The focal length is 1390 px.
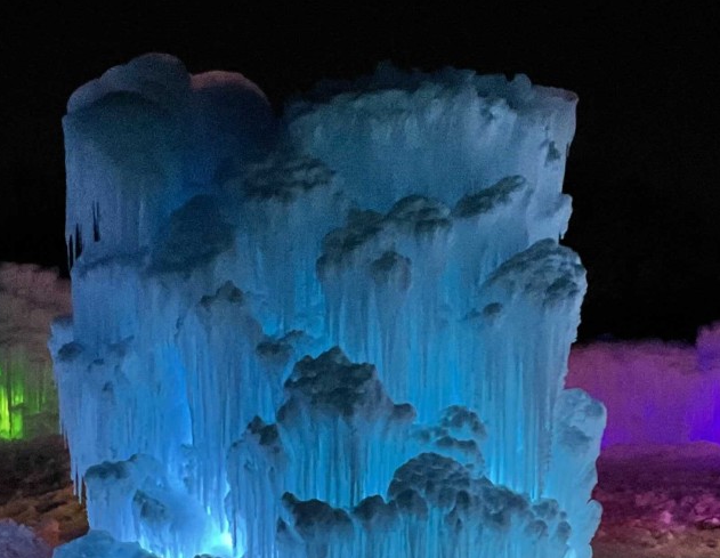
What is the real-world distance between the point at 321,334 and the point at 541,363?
1.51 meters

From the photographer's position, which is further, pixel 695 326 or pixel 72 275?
pixel 695 326

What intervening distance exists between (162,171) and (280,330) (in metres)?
1.50

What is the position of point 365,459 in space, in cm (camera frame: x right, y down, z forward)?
(4, 112, 857)

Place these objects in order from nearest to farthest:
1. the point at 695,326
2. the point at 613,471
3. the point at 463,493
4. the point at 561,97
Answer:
the point at 463,493 → the point at 561,97 → the point at 613,471 → the point at 695,326

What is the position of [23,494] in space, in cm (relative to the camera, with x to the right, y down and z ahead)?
(-496, 317, 2016)

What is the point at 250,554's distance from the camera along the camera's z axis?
28.7 ft

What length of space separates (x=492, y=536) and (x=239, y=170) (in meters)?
3.19

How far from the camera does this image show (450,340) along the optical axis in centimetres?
915

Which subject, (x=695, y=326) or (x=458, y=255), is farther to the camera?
(x=695, y=326)

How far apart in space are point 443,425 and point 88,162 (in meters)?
3.26

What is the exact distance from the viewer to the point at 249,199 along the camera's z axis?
9293mm

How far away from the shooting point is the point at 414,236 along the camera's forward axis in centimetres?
891

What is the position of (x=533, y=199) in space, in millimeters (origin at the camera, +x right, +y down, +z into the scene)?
(1189, -546, 9587)

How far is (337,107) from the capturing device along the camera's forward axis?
369 inches

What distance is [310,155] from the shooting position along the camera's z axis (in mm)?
9390

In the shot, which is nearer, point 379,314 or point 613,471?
point 379,314

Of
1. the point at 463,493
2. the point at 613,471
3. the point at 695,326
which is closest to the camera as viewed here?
the point at 463,493

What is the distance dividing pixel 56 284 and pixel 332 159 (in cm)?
1748

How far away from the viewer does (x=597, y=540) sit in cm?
1740

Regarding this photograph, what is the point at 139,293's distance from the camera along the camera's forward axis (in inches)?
386

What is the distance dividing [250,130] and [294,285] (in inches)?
58.8

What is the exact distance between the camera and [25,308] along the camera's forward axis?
83.2 ft
